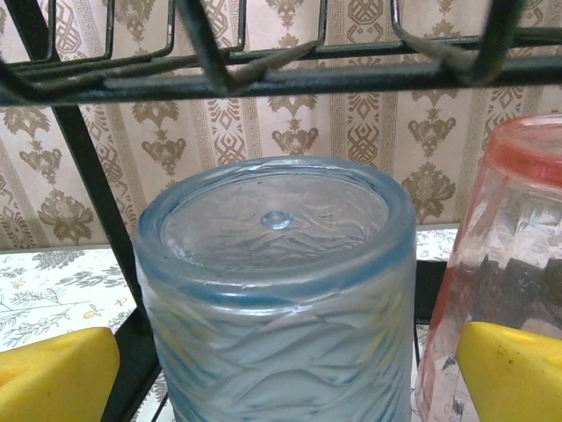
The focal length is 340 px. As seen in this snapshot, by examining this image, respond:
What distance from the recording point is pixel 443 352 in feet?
0.48

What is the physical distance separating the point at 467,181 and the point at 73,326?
0.41 m

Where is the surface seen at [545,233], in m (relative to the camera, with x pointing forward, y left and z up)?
(0.097, -0.075, -0.006)

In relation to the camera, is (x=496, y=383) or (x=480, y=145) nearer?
(x=496, y=383)

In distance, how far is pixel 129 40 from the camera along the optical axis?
0.32 m

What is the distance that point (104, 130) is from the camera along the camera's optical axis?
0.36 meters

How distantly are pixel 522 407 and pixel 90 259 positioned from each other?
0.39 m

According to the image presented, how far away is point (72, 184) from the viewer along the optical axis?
1.287ft

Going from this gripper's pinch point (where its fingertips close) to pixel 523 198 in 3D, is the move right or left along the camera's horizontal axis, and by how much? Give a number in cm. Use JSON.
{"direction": "right", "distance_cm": 7.0}

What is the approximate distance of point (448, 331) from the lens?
14.1cm

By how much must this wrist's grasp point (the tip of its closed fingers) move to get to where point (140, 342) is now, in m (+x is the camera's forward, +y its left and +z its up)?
(0.096, 0.081, -0.037)

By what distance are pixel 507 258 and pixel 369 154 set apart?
10.67 inches

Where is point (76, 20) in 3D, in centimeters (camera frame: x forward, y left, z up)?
(31.5, 19.2, 17.6)

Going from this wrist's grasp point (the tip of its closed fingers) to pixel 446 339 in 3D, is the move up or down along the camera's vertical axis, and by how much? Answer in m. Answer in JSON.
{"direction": "down", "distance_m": 0.019}

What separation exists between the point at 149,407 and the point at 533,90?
0.42 meters

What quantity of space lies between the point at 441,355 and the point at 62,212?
430 millimetres

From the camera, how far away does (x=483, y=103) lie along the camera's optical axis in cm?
34.1

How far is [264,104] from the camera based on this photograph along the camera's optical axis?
1.138 ft

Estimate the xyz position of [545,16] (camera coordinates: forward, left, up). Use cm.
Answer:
(30.5, -23.5, 17.4)

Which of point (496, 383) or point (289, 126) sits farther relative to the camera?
point (289, 126)

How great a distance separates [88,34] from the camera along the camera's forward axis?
320mm

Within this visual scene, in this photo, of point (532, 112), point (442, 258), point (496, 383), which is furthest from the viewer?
point (532, 112)

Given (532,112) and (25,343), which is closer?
(25,343)

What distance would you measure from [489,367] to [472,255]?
51 mm

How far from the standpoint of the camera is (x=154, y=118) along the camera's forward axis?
1.166ft

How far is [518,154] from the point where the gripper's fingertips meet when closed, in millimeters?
87

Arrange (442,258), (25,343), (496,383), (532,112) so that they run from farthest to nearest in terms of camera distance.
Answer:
(532,112)
(442,258)
(25,343)
(496,383)
